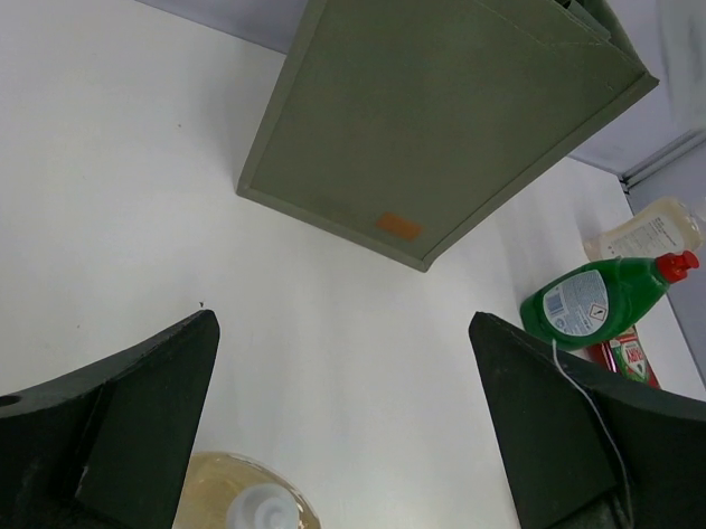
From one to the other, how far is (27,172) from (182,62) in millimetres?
235

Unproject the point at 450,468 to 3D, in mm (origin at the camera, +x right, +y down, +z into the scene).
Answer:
(99, 207, 438)

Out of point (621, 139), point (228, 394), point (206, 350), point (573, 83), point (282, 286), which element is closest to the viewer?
point (206, 350)

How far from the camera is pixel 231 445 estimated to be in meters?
0.36

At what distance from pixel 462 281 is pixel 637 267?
0.19m

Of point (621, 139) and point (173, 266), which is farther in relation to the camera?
point (621, 139)

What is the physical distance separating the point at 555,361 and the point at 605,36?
0.967 feet

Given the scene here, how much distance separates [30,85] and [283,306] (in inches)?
13.18

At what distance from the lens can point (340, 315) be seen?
1.520ft

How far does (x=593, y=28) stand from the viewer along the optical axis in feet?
0.96

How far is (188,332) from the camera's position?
0.12 metres

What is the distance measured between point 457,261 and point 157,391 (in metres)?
0.51

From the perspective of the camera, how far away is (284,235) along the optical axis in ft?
1.57

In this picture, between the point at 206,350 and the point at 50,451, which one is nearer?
the point at 50,451

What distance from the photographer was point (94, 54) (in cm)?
48.3

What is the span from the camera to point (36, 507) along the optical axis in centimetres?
6.6

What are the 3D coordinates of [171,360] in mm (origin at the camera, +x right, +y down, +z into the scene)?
(-46, 24, 110)

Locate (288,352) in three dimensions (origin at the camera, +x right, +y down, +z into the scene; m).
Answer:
(-0.062, 0.085, 0.420)

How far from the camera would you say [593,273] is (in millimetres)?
507

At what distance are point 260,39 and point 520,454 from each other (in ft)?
2.13

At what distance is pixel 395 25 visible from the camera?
0.31 m

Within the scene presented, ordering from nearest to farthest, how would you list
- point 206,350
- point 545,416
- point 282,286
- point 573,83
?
point 545,416
point 206,350
point 573,83
point 282,286

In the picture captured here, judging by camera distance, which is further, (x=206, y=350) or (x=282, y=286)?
(x=282, y=286)
